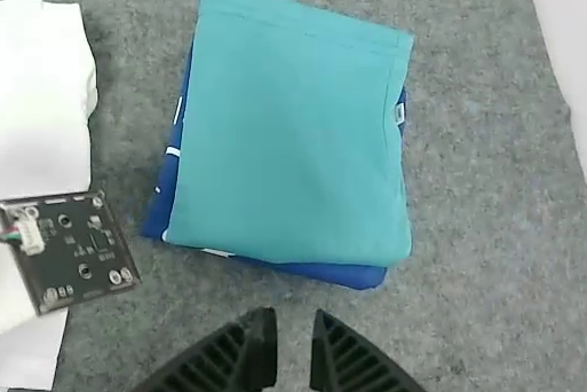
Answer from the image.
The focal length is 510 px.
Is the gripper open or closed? The gripper looks mostly closed, with just a small gap between its fingers.
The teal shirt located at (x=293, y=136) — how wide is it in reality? 143 mm
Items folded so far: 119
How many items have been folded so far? 119 items
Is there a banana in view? No, there isn't.
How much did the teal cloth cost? I can't tell its price from the photo.
